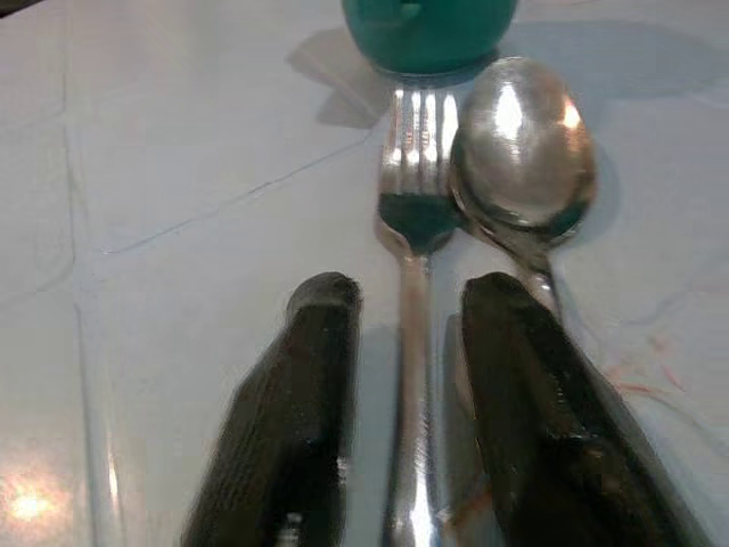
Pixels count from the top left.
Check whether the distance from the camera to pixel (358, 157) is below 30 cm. Yes
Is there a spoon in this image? Yes
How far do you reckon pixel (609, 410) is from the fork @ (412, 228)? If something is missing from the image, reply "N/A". Around 7.5 cm
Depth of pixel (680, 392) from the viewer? Around 9.0 cm
